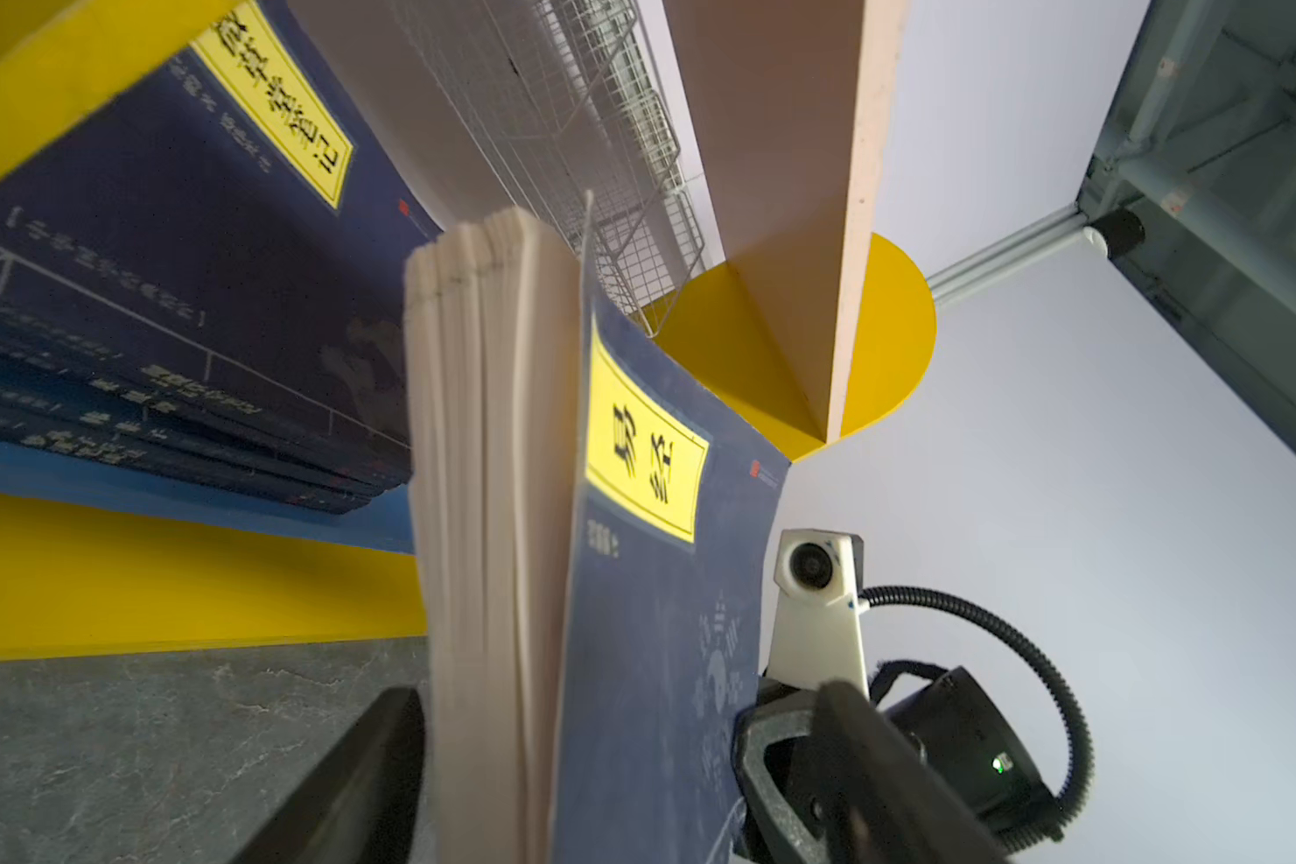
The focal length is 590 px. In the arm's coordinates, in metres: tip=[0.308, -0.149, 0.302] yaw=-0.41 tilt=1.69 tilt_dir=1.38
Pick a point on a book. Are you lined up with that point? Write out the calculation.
Book: pixel (592, 486)
Where the gripper would land if it went straight down: (573, 742)
Offset right in the picture ≈ -0.026 m, after correcting for the viewing angle (in raw pixels, the point is right of the landing spot)
Offset up in the picture ≈ 0.022 m
Picture right, in the arm's axes = (cos(yaw), sin(yaw)) = (cos(-0.41), sin(-0.41)) = (0.917, -0.399)
Picture up, in the arm's axes = (-sin(yaw), cos(yaw)) = (0.399, 0.917)
Move = offset right × picture right + offset up × picture up = -0.026 × (0.917, -0.399) + 0.022 × (0.399, 0.917) = (-0.015, 0.031) m
Target = tip + move = (0.308, -0.149) + (-0.015, 0.031) = (0.293, -0.118) m
Length of the move = √((-0.015)² + 0.031²) = 0.034 m
Lined up (within 0.02 m)? 0.034 ≥ 0.02, so no
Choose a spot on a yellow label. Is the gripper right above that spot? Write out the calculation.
Yellow label: pixel (237, 48)
Where the gripper would land if it went straight down: (573, 742)
Offset right in the picture ≈ -0.168 m
Offset up in the picture ≈ 0.125 m
Picture right, in the arm's axes = (cos(yaw), sin(yaw)) = (cos(-0.41), sin(-0.41)) = (0.917, -0.399)
Picture up, in the arm's axes = (-sin(yaw), cos(yaw)) = (0.399, 0.917)
Move = offset right × picture right + offset up × picture up = -0.168 × (0.917, -0.399) + 0.125 × (0.399, 0.917) = (-0.104, 0.182) m
Target = tip + move = (0.308, -0.149) + (-0.104, 0.182) = (0.204, 0.033) m
Length of the move = √((-0.104)² + 0.182²) = 0.210 m
Lined up (within 0.02 m)? 0.210 ≥ 0.02, so no
